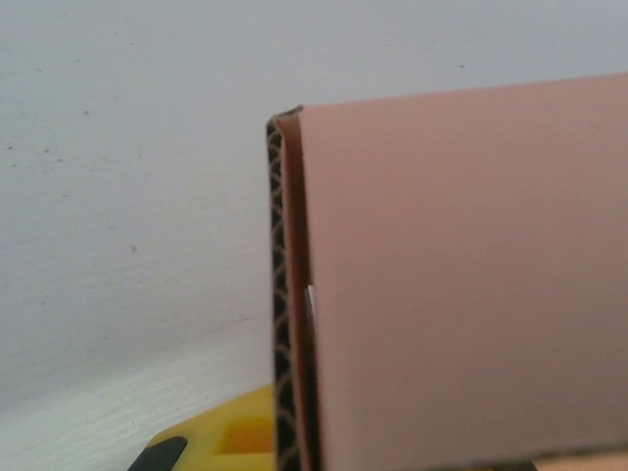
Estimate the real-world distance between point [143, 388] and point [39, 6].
140 mm.

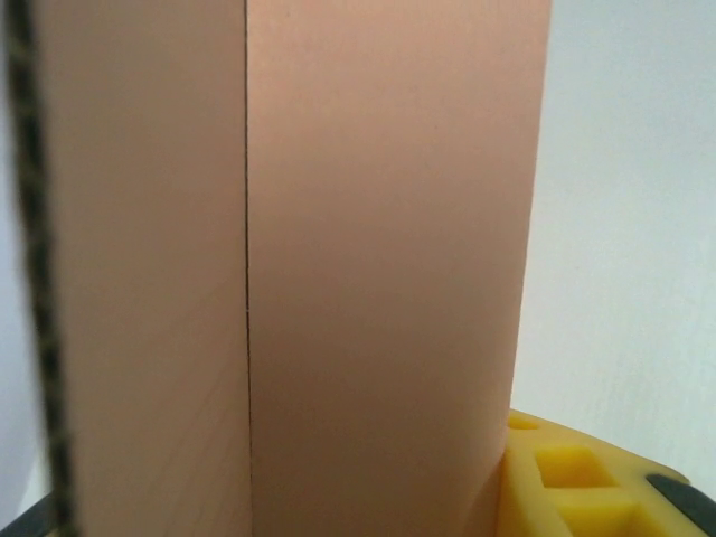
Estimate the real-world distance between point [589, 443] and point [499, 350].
22 mm.

